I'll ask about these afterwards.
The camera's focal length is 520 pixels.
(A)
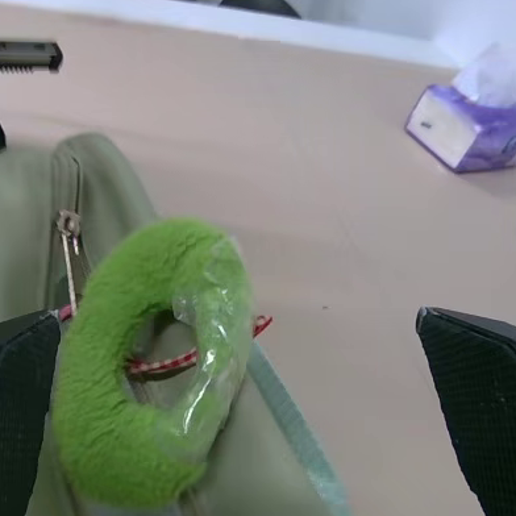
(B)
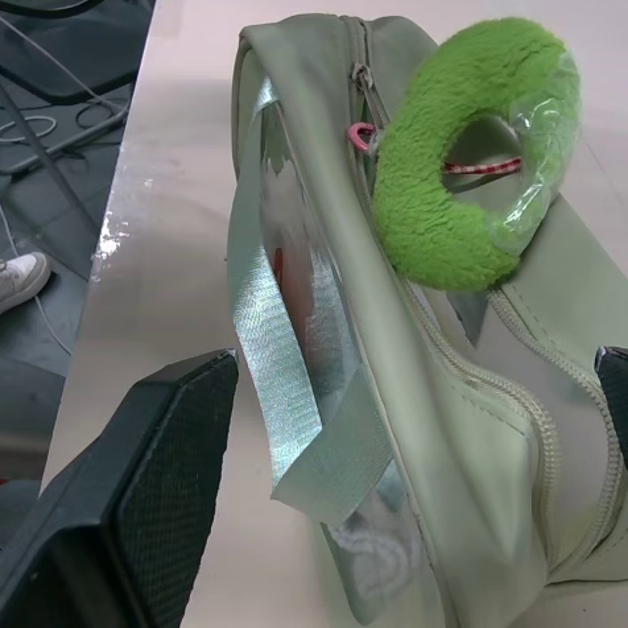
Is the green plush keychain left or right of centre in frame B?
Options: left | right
right
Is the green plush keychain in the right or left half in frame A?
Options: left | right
left
